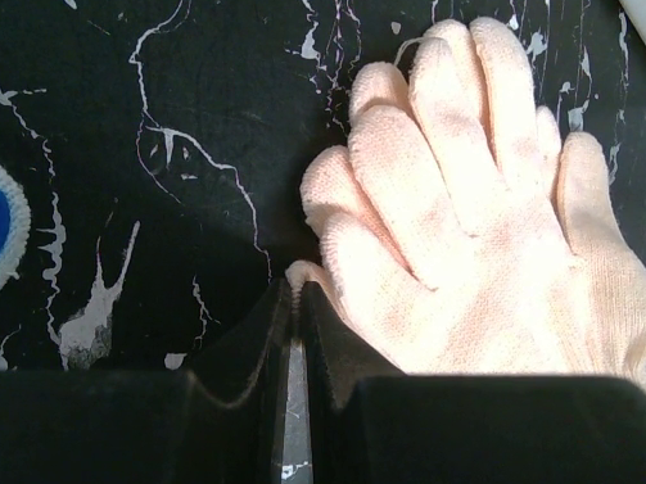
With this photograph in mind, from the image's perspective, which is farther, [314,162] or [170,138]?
[314,162]

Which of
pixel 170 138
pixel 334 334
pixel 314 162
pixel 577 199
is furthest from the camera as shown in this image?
pixel 577 199

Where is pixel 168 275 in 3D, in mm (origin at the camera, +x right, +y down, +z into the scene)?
(-41, 9, 131)

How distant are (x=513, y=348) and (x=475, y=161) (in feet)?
0.238

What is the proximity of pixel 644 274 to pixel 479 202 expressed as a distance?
0.087 meters

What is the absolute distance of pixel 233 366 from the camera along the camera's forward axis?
0.083 m

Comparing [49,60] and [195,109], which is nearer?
[49,60]

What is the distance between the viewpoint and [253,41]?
137 millimetres

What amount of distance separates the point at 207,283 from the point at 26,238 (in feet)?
0.156

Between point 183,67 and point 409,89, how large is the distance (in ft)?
0.237

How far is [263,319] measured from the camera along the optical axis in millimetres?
109

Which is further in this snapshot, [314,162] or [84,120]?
[314,162]

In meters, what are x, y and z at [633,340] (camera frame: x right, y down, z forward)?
(0.126, 0.040, 0.210)

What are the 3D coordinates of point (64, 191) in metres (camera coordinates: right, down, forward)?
(-0.060, -0.012, 0.113)

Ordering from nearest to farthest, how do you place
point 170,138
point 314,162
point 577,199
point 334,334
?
1. point 334,334
2. point 170,138
3. point 314,162
4. point 577,199

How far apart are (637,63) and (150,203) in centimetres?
26.9

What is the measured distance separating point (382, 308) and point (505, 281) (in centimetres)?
6.0

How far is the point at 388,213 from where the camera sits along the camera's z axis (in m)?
0.155

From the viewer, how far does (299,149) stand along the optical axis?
5.92 inches

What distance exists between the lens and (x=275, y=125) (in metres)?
0.144

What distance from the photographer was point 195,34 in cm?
12.7

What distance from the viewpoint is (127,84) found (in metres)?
0.118

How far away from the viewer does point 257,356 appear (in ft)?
0.288
